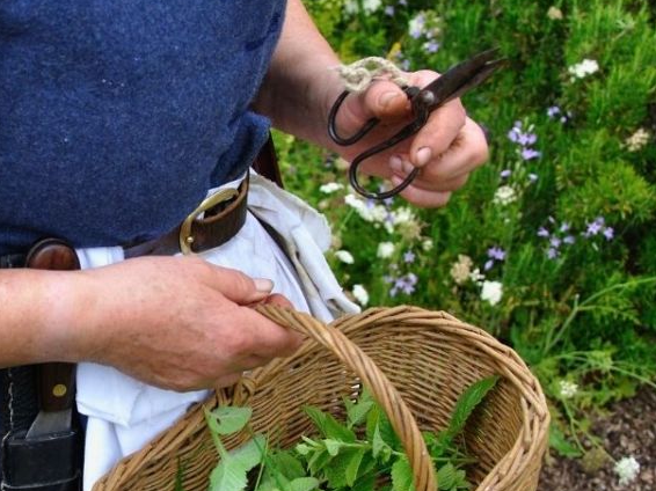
Looking at the metal scissors, how wide is it (mm)? Answer in a sentence. Answer: The metal scissors is roughly 74 millimetres across.
